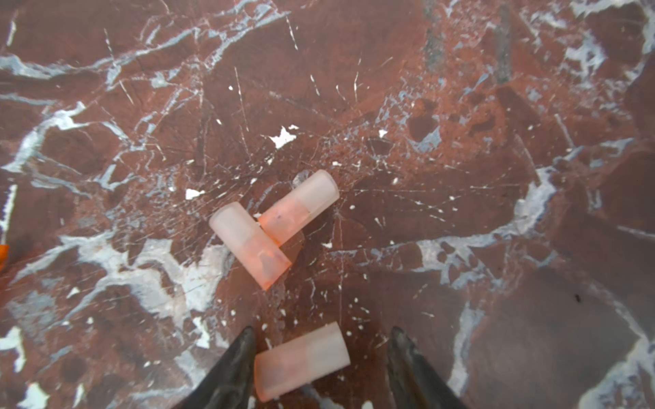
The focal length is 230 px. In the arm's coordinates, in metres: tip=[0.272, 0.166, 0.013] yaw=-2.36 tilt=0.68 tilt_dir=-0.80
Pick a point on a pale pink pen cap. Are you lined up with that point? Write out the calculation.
Pale pink pen cap: pixel (301, 361)
Spot straight below the gripper: (316, 334)
Offset right in the picture: about -0.006 m
Offset up in the picture: about -0.009 m
Picture right, in the arm's axes = (cos(yaw), sin(yaw)) = (cos(-2.36), sin(-2.36)) = (-0.710, -0.704)
Picture up, in the arm's axes = (-sin(yaw), cos(yaw)) = (0.704, -0.710)
Move = offset right * picture right + offset up * picture up = -0.006 * (-0.710, -0.704) + (-0.009) * (0.704, -0.710) = (-0.002, 0.011) m
Goal = tip + move = (0.272, 0.166) + (-0.002, 0.011) = (0.270, 0.177) m
Length of the move = sqrt((-0.002)^2 + 0.011^2) = 0.011 m
Lined up (within 0.02 m)? 0.011 < 0.02, so yes
